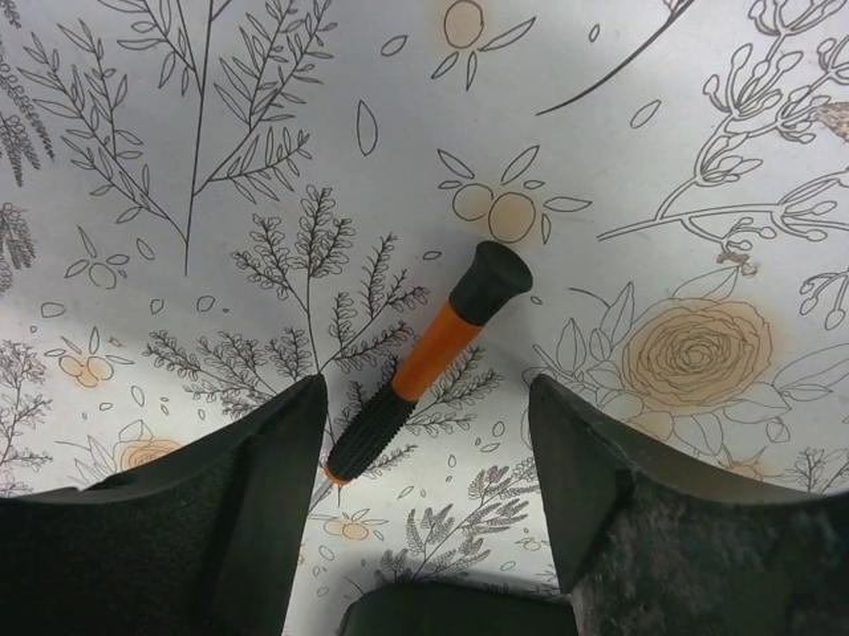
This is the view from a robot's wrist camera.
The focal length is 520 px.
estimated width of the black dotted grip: 0.013 meters
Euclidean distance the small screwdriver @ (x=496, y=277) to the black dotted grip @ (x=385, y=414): 0.054 meters
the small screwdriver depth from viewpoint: 0.116 meters
